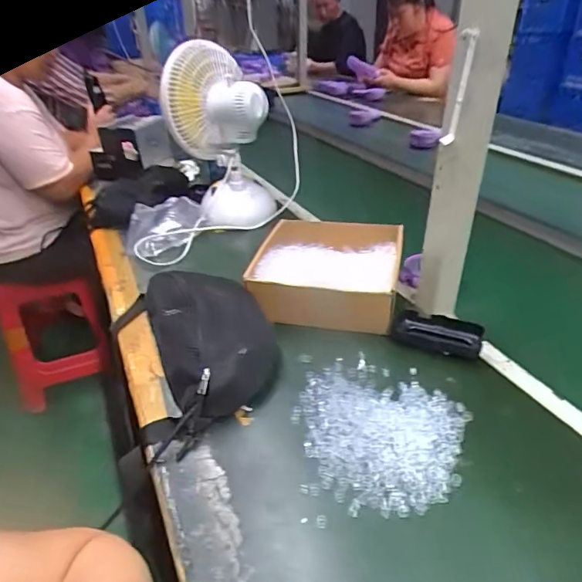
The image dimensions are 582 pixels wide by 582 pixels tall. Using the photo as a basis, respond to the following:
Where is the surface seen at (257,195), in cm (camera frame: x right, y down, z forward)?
(-6.9, -19.5, 93.6)

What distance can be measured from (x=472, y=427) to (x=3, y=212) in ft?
4.008

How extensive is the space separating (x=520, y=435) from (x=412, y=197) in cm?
101.1

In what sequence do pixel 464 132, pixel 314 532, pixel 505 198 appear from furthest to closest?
pixel 505 198 > pixel 464 132 > pixel 314 532

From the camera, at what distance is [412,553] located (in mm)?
380

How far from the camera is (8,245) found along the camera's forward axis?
1193mm

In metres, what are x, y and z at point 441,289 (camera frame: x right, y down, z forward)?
(0.209, -0.002, 0.633)

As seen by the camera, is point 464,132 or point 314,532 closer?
point 314,532

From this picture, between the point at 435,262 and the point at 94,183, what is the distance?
3.307 feet

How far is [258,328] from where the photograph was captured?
571 mm

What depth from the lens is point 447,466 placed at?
0.438 meters

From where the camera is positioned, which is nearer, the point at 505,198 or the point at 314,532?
the point at 314,532

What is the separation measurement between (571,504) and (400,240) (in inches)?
16.81

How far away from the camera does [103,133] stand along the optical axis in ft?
3.872

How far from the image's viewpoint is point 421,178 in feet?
4.189

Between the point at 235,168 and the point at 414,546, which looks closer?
the point at 414,546

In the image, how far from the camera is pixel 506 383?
528mm

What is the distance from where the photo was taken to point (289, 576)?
0.372 m

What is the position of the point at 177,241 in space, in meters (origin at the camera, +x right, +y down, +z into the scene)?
(-0.217, -0.096, 0.879)

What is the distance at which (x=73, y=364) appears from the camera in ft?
4.790

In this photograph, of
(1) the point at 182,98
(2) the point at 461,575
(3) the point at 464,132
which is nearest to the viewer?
(2) the point at 461,575

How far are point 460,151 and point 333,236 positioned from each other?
25.3cm

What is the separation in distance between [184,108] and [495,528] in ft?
2.654
